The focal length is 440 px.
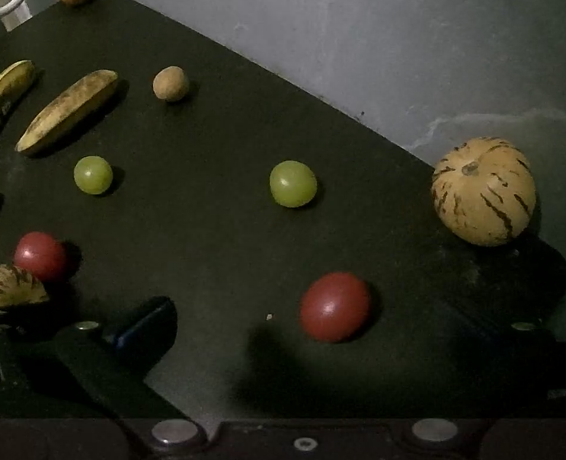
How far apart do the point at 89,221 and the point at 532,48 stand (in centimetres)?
27.2

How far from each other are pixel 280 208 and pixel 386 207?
60mm

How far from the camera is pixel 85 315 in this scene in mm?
234

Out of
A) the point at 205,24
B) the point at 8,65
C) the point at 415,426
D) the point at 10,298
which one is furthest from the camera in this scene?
the point at 8,65

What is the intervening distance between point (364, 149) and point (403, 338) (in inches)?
4.85

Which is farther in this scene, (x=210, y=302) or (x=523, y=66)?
(x=210, y=302)

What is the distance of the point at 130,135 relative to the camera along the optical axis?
31.6 cm

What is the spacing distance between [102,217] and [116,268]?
0.044 meters

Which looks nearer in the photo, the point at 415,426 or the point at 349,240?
the point at 415,426

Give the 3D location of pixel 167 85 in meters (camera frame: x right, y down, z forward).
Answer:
(-0.087, -0.106, 0.310)

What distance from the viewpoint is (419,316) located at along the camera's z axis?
20.3cm

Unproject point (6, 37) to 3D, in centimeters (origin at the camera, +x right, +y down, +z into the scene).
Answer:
(-40.9, -26.9, 50.8)

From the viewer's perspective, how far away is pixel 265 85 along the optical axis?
32.1 centimetres

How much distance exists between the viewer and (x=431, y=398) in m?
0.180

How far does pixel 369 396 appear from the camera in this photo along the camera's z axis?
0.609ft

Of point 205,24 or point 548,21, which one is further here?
point 205,24

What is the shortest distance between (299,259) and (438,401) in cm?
10.1

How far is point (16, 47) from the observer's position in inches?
18.69

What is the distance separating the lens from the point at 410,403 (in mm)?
180

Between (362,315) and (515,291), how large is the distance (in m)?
0.082

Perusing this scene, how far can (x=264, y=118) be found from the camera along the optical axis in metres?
0.300

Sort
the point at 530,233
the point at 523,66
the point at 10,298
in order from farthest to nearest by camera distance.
the point at 530,233, the point at 10,298, the point at 523,66

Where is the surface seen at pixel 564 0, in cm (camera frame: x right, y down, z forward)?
(10.7, -8.6, 12.6)
